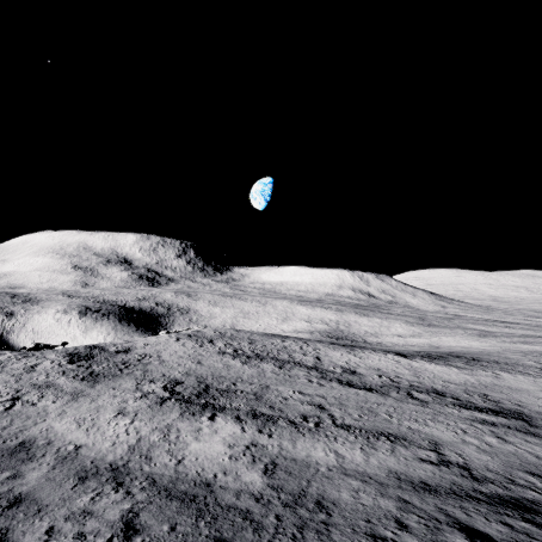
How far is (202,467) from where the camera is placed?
1371cm

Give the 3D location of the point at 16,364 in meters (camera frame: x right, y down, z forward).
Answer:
(-21.42, 8.07, 30.17)

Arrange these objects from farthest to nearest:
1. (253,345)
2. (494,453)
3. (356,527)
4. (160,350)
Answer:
1. (253,345)
2. (160,350)
3. (494,453)
4. (356,527)

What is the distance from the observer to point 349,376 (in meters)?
34.9

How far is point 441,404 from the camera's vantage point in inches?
1072

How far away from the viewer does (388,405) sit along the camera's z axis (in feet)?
83.5

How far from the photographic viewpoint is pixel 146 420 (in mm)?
18586

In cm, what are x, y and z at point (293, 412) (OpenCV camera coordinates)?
(128, 859, 2194)

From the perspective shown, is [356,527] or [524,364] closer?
[356,527]

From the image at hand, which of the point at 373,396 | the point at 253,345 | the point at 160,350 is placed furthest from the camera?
the point at 253,345

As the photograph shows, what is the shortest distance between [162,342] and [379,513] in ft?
128

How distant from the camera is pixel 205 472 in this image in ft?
43.7

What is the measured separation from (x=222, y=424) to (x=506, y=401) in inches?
925

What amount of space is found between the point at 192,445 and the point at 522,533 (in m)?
11.8

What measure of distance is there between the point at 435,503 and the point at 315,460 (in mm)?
4824

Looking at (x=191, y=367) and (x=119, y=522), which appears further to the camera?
(x=191, y=367)

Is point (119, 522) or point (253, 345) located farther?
point (253, 345)

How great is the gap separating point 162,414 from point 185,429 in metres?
2.57

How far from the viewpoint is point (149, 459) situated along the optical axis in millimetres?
14338

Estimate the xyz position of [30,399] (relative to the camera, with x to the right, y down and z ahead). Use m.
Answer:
(-14.44, 7.83, 21.35)

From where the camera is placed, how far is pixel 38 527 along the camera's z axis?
8.84 m

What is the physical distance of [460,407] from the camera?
87.2 ft

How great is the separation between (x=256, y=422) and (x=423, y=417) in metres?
10.7
